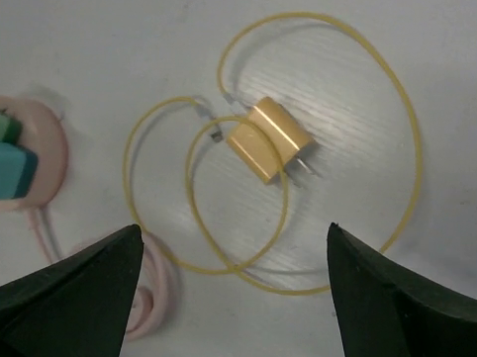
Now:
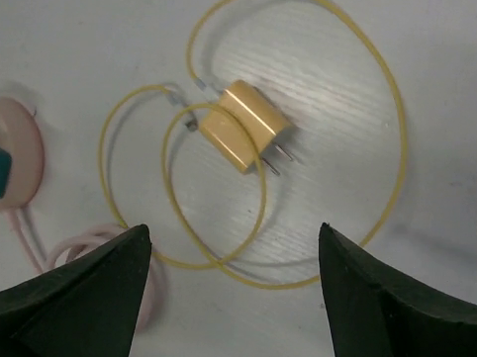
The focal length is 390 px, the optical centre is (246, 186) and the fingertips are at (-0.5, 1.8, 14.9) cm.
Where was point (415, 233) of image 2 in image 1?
[426, 249]
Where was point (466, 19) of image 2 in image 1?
out of view
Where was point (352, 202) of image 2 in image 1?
[367, 216]
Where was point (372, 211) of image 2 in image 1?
[386, 225]
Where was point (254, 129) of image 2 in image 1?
[279, 142]
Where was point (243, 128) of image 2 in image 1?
[270, 141]
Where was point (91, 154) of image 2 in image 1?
[115, 159]
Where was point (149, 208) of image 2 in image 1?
[169, 213]
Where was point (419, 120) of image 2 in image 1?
[433, 143]
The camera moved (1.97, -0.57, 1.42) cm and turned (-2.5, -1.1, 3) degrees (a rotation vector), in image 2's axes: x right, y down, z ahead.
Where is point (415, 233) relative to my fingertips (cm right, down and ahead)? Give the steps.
In image 1: (426, 249)
Lens distortion: small
Without the rotation = (426, 249) rotated by (2.5, 1.1, -3) degrees = (437, 222)
Parallax in x = 437 - 415 = 22 px
Pixels from centre = 437 - 246 = 191 px
Depth = (focal length * move right - pixels from centre * move ahead) / parallax = (390 * 1.97 - 191 * 1.42) / 22 = (768.3 - 271.22) / 22 = 497.08 / 22 = 22.6 cm
Right of the camera = (x - centre x) * depth / focal length = (415 - 246) * 22.6 / 390 = 9.8 cm
Down from the camera = (y - centre y) * depth / focal length = (233 - 186) * 22.6 / 390 = 2.7 cm
From the fingertips = (right, down, depth) - fingertips = (9.8, 2.7, 22.6) - (-0.5, 1.8, 14.9) = (10.3, 0.9, 7.7) cm
If I closed now, would that point be between the fingertips? no
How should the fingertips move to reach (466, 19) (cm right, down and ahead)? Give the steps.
In image 1: out of view, so can't triangulate
Estimated depth ≈ 21.0 cm
Right of the camera ≈ 12.0 cm
Down from the camera ≈ -9.1 cm
From the fingertips = (right, down, depth) - fingertips = (12.0, -9.1, 21.0) - (-0.5, 1.8, 14.9) = (12.5, -10.9, 6.1) cm
If I closed now, would that point be between the fingertips? no
